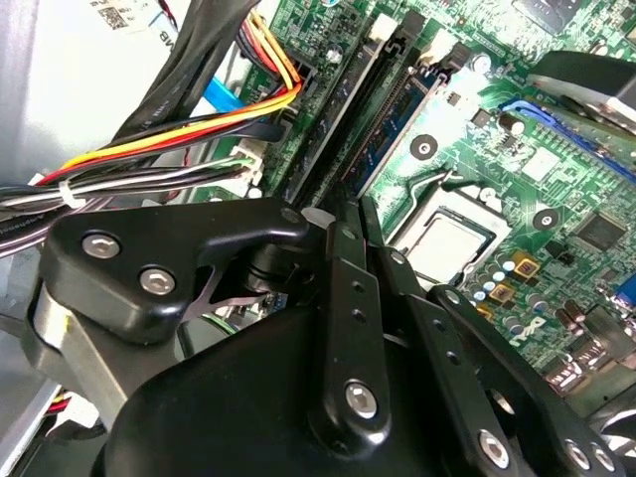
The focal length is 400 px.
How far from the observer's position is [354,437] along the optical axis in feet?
0.197

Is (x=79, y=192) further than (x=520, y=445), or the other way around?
(x=79, y=192)

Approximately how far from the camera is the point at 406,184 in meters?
0.181

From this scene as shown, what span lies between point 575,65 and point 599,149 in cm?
4.9

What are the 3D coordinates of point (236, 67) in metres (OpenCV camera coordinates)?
(-0.034, -0.070, 0.163)

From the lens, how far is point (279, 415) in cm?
6.4

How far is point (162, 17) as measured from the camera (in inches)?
4.44

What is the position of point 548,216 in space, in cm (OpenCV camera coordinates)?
(11.3, -0.9, 19.0)

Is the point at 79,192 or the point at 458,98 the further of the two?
the point at 458,98

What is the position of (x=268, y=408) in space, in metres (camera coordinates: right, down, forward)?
(-0.008, 0.029, 0.065)

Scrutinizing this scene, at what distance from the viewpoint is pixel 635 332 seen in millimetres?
210

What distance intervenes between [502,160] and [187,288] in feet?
0.504

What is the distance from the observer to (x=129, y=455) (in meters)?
0.050

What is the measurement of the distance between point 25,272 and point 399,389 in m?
0.164

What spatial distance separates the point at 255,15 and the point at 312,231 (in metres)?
0.064

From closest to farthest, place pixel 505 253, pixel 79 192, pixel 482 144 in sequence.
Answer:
1. pixel 79 192
2. pixel 482 144
3. pixel 505 253

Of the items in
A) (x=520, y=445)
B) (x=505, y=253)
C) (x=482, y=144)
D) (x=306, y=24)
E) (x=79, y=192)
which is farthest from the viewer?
(x=505, y=253)

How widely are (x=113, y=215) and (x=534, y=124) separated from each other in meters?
0.166

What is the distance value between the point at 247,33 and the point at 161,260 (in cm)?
7.0

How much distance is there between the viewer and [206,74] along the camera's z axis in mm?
113

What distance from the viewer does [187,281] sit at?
0.078 metres

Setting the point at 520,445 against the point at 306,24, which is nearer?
the point at 520,445

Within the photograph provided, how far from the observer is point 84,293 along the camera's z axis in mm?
70
